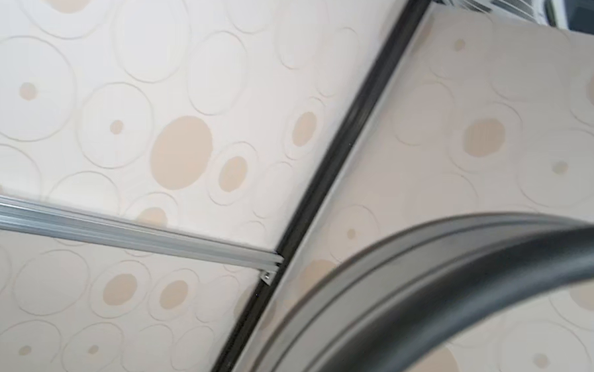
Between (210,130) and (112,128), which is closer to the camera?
(112,128)

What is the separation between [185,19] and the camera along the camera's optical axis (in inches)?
21.81

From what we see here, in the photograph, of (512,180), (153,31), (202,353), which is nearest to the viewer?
(153,31)

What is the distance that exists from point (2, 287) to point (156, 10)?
14.62 inches

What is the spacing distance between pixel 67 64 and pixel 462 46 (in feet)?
2.017

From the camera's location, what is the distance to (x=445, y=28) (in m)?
0.833

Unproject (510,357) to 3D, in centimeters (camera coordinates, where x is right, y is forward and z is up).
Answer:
(29.5, 66.2, -23.0)

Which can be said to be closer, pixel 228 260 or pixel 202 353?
pixel 228 260

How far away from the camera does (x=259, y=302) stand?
0.882 meters

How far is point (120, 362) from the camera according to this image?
27.94 inches

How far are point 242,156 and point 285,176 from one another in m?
0.120

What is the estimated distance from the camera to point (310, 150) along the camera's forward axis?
83.3 centimetres

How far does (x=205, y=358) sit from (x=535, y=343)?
0.572 m

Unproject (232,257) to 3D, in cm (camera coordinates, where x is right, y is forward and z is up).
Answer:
(-11.6, 76.1, -11.8)

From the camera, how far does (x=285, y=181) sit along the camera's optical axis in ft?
2.677

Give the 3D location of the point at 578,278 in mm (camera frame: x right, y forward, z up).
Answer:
(38, 67, -12)

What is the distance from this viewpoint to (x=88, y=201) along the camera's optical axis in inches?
21.62

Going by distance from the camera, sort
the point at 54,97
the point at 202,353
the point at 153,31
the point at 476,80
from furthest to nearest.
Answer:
the point at 202,353 > the point at 476,80 > the point at 153,31 > the point at 54,97

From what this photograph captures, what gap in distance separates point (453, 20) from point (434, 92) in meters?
0.114

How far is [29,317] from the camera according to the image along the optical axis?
1.807 feet

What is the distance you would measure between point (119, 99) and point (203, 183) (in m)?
0.190

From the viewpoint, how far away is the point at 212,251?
2.367 feet
